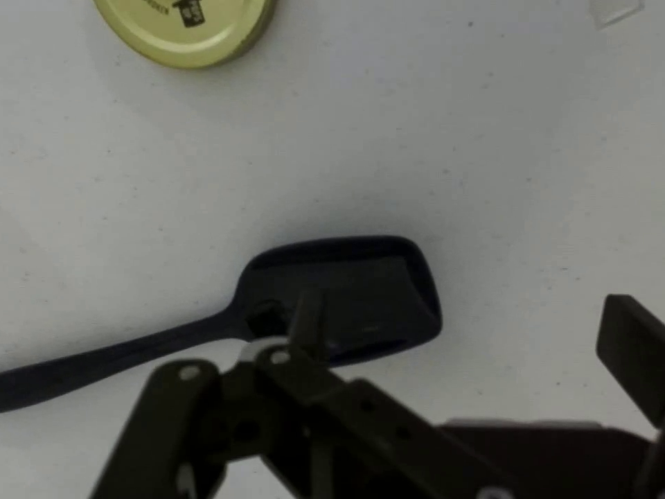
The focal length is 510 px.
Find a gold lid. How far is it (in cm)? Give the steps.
Pixel: (190, 33)
Opposite edges: (116, 33), (260, 33)
Size in the image = 260 - 116 = 144 px
Real size: about 5.3 cm
Distance = focal length * real size / size in the image = 510 * 5.3 / 144 = 18.8 cm
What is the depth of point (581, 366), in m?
0.23
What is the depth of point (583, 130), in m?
0.20
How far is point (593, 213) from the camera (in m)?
0.21
